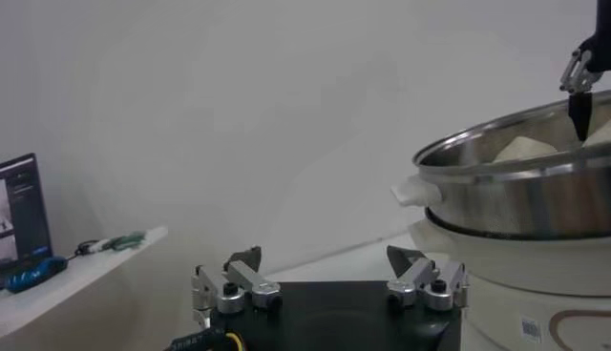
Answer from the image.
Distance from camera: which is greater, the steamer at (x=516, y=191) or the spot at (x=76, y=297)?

The spot at (x=76, y=297).

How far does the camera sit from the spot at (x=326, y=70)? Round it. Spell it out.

Twenty-seven inches.

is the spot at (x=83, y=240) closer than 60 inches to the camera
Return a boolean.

True

